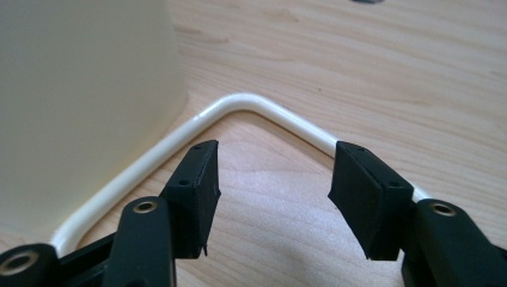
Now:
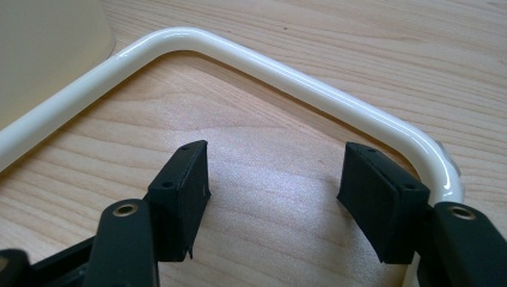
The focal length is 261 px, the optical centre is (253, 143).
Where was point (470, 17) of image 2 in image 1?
[473, 85]
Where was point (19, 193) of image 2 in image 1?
hidden
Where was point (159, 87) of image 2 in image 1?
[223, 136]
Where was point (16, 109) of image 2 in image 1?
[129, 151]
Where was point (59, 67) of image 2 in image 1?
[155, 120]
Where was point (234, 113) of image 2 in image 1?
[281, 159]
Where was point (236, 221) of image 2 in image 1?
[283, 243]
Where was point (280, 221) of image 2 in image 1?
[316, 246]
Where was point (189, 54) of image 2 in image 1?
[245, 109]
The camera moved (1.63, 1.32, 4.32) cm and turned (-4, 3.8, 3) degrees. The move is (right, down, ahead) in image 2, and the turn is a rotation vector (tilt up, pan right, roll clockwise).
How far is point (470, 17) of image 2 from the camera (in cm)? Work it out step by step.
In image 1: (473, 85)
Lens distortion: small
Without the rotation = (473, 85) rotated by (4, -3.8, -3) degrees = (445, 58)
Disparity in y = 58 − 17 = 41 px
Pixels from centre = 58 − 143 = -85 px
Depth = (focal length × move down − pixels from centre × move ahead) ÷ disparity = (261 × 1.32 − (-85) × 4.32) ÷ 41 = (344.52 − (-367.2)) ÷ 41 = 711.72 ÷ 41 = 17.4 cm
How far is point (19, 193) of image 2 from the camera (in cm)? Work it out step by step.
In image 1: hidden, so can't triangulate
Depth ≈ 10.7 cm
